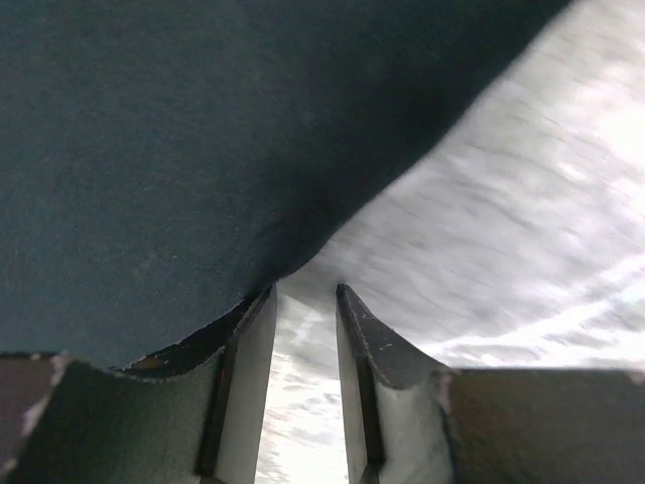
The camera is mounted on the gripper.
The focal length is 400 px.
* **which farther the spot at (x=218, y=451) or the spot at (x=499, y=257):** The spot at (x=499, y=257)
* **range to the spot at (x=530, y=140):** 4.2 inches
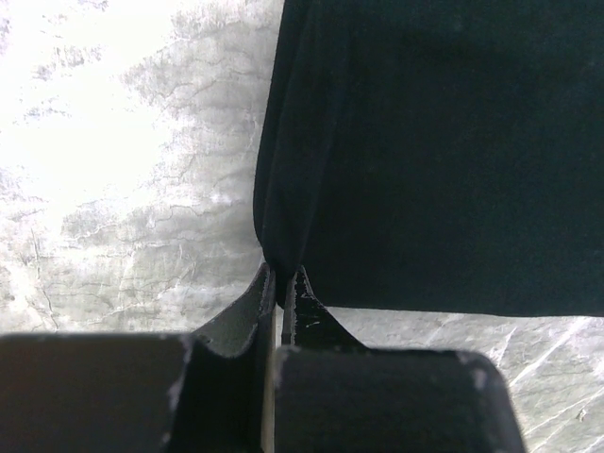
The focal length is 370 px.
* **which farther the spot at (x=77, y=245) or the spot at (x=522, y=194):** The spot at (x=522, y=194)
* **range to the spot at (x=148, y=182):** 5.0 inches
